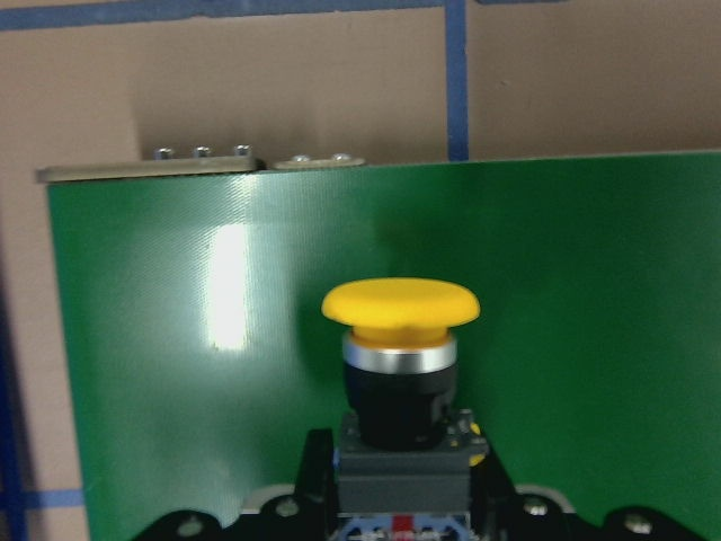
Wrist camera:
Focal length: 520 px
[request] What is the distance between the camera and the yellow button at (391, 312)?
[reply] Around 138 millimetres.
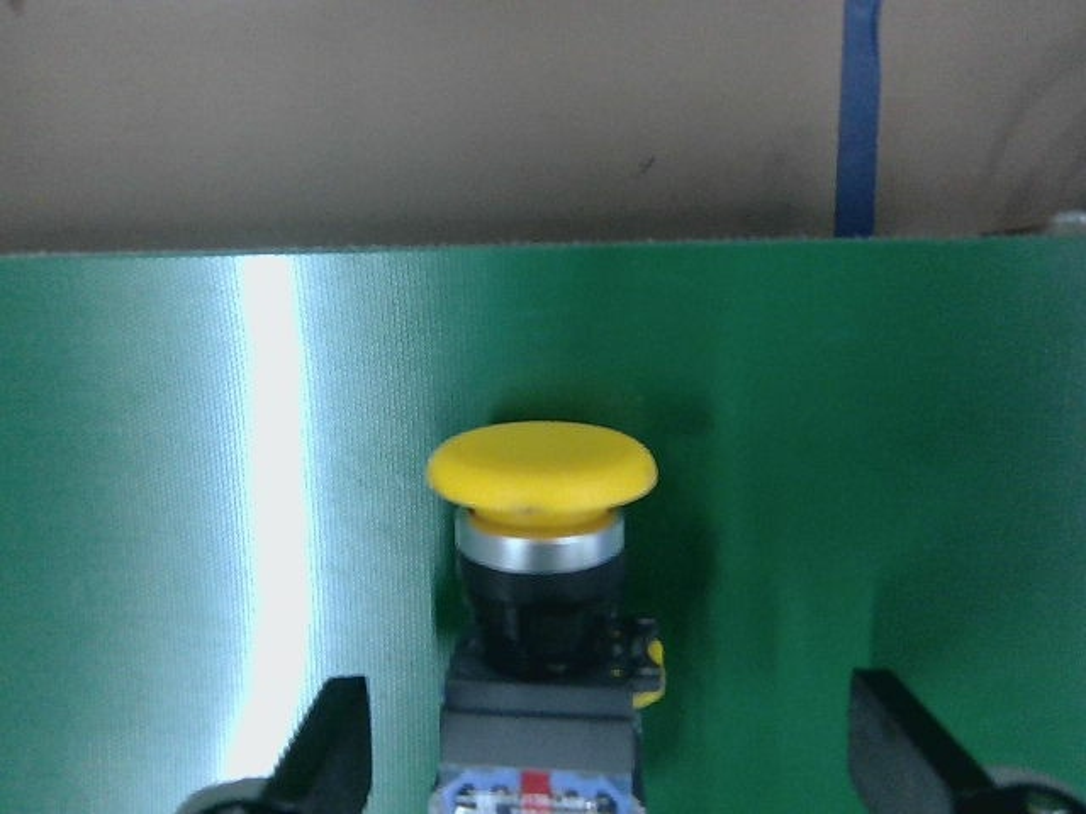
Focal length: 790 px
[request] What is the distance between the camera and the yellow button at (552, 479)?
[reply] Around 129 millimetres.
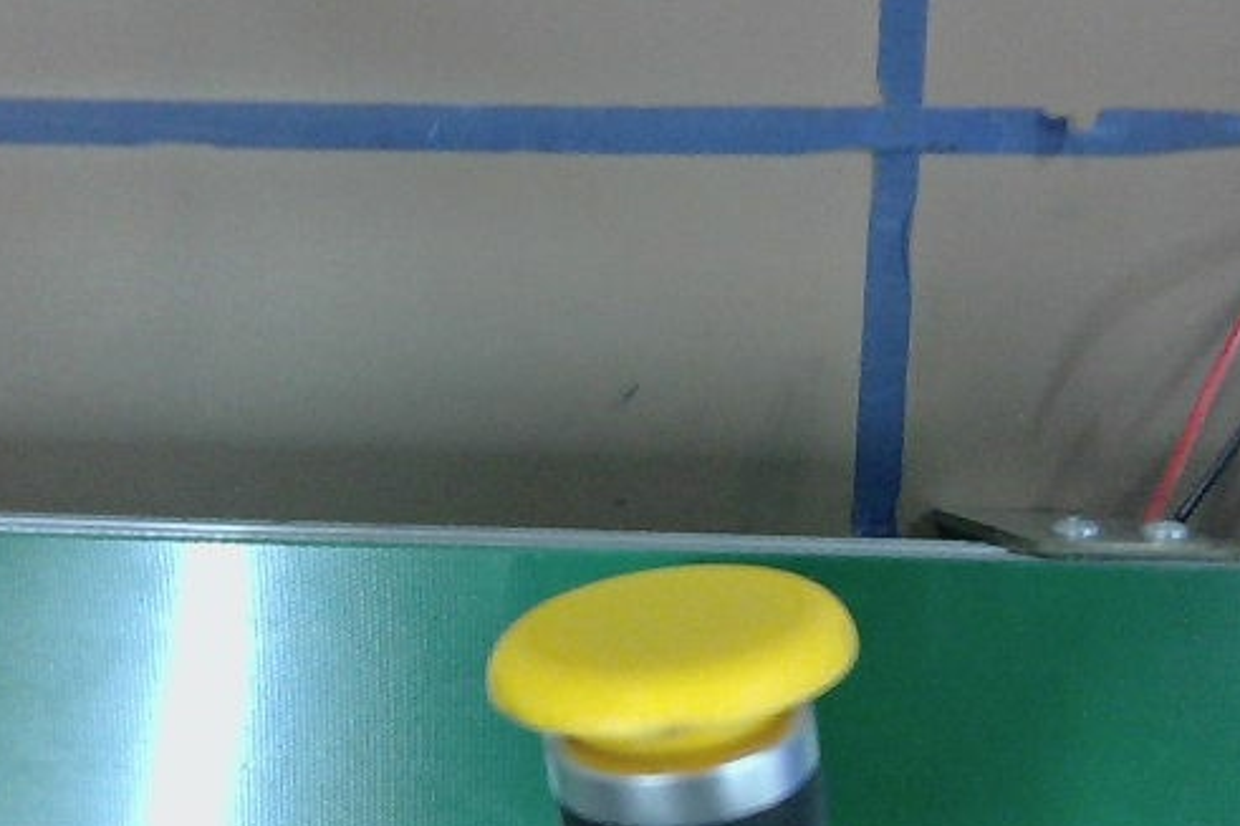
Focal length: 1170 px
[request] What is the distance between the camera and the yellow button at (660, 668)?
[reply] Around 130 millimetres.
